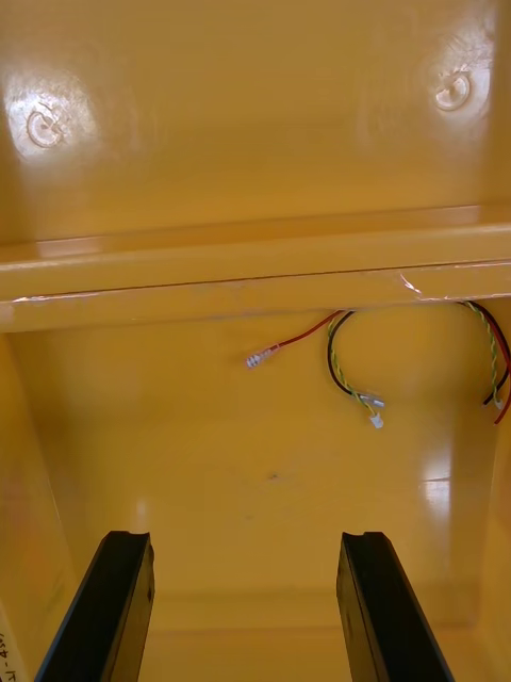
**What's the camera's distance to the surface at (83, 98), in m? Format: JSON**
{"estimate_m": 0.212}

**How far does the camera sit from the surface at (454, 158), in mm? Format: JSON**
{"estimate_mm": 217}

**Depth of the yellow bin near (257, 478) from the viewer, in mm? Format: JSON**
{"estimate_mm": 280}

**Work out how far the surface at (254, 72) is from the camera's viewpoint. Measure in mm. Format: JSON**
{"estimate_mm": 206}

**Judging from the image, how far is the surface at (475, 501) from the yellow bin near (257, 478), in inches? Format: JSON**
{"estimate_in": 5.9}

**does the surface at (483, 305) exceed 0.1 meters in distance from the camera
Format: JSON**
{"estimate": true}

